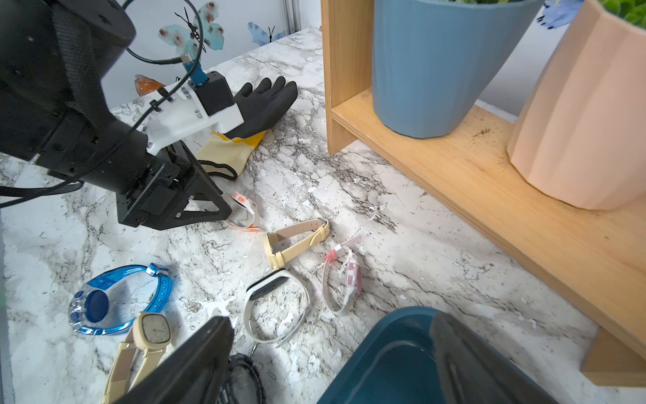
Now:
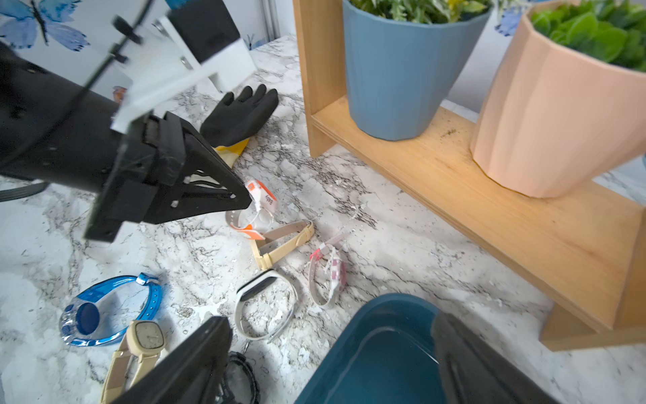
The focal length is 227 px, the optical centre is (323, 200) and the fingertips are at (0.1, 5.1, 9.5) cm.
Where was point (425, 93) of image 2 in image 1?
[461, 87]
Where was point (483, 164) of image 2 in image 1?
[522, 169]
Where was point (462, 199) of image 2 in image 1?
[498, 206]
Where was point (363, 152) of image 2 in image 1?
[386, 149]
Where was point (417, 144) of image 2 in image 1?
[446, 143]
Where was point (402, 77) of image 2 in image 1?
[439, 67]
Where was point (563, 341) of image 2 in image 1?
[609, 375]
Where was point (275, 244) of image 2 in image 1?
[288, 243]
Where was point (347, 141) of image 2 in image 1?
[369, 137]
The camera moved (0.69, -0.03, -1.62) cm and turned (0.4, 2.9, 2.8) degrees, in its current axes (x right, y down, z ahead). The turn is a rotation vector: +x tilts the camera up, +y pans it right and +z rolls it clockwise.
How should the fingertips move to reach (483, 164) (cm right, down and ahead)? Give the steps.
Same point in image 1: (522, 169)
Lens distortion: small
Without the rotation = (522, 169) rotated by (-0.4, -2.9, -2.8) degrees = (501, 163)
Shift in x = 501 - 483 = 18 px
Pixels from centre = 501 - 323 = 178 px
Depth = (focal length * move right - pixels from centre * move ahead) / shift = (227 * 0.69 - 178 * (-1.62)) / 18 = (156.63 - (-288.36)) / 18 = 444.99 / 18 = 24.7 cm
Right of the camera: about 17.4 cm
Down from the camera: about -3.6 cm
Offset = (right, down, depth) - fingertips = (17.4, -3.6, 24.7) - (0.1, 5.1, 9.5) = (17.3, -8.7, 15.2) cm
Between the fingers? no
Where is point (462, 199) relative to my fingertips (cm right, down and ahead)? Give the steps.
Same point in image 1: (498, 206)
Lens distortion: small
Without the rotation = (498, 206) rotated by (-0.4, -2.9, -2.8) degrees = (480, 199)
Shift in x = 480 - 462 = 18 px
Pixels from centre = 480 - 323 = 157 px
Depth = (focal length * move right - pixels from centre * move ahead) / shift = (227 * 0.69 - 157 * (-1.62)) / 18 = (156.63 - (-254.34)) / 18 = 410.97 / 18 = 22.8 cm
Right of the camera = (x - centre x) * depth / focal length = (462 - 323) * 22.8 / 227 = 14.0 cm
Down from the camera = (y - centre y) * depth / focal length = (199 - 200) * 22.8 / 227 = -0.1 cm
Offset = (right, down, depth) - fingertips = (14.0, -0.1, 22.8) - (0.1, 5.1, 9.5) = (13.9, -5.2, 13.3) cm
Between the fingers? no
